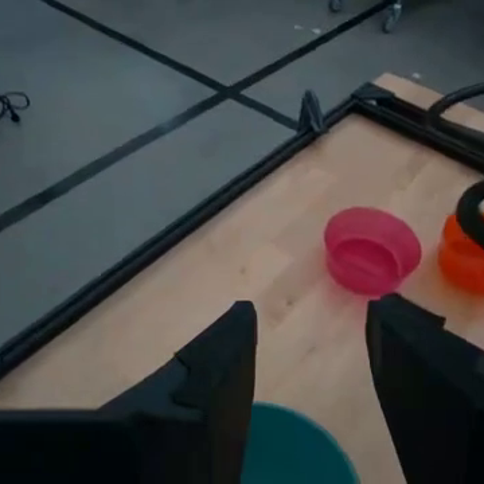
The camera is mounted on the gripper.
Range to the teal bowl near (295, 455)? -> 311 mm.
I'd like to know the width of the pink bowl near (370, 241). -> 118 mm.
